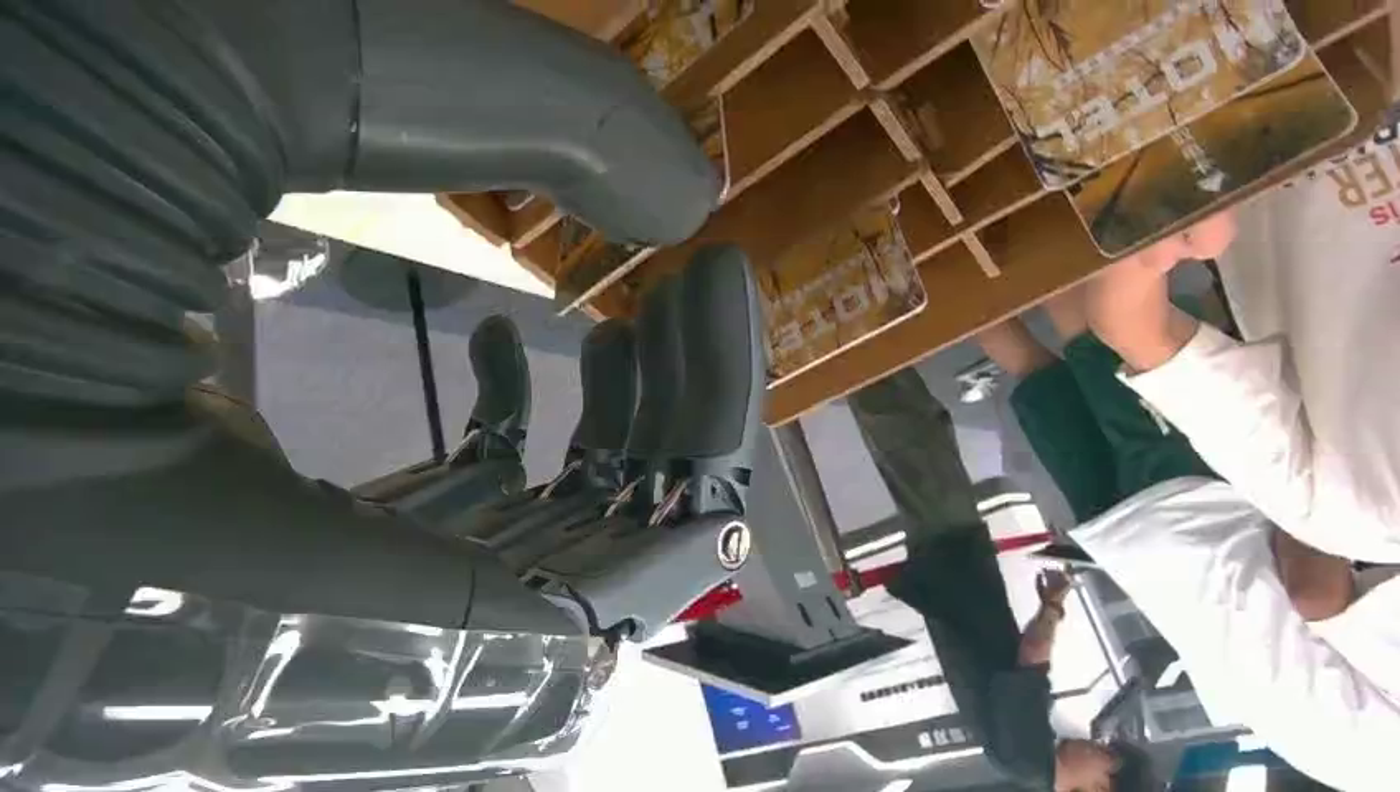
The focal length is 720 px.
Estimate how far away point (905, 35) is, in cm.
17.0
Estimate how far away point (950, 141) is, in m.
0.188
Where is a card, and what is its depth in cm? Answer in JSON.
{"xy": [1207, 165], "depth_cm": 17.0}
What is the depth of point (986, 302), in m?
0.220
